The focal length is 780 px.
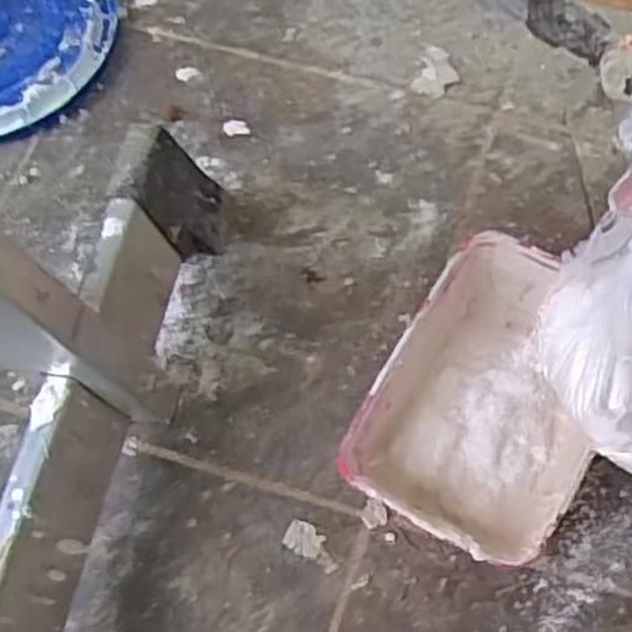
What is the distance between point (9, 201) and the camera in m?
0.55

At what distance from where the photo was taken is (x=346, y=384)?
47.8 cm

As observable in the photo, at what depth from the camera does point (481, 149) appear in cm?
54.8

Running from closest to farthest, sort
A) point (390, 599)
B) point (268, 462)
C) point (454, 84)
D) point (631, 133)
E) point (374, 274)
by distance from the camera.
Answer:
point (631, 133) → point (390, 599) → point (268, 462) → point (374, 274) → point (454, 84)

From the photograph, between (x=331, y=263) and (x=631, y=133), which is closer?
(x=631, y=133)

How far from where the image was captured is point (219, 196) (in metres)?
0.50

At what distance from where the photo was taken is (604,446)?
1.070ft

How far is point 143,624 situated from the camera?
42.0 centimetres

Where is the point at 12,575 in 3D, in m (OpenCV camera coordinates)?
(-0.139, 0.120, 0.361)

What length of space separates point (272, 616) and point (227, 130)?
333 millimetres

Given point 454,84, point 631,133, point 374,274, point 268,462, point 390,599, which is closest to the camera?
point 631,133

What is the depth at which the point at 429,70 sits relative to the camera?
579 mm

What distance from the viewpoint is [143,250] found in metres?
0.45

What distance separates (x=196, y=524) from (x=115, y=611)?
6.4 centimetres

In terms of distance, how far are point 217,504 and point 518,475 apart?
0.17 m

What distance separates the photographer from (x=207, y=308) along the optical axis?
510 mm

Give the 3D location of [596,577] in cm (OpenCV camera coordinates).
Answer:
(15.7, 14.6, 41.1)

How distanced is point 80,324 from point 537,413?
248 mm

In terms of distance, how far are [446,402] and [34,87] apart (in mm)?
364

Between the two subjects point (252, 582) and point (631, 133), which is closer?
point (631, 133)

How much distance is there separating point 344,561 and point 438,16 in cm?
40.2

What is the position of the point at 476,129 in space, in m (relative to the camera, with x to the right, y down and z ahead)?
(0.113, -0.127, 0.556)
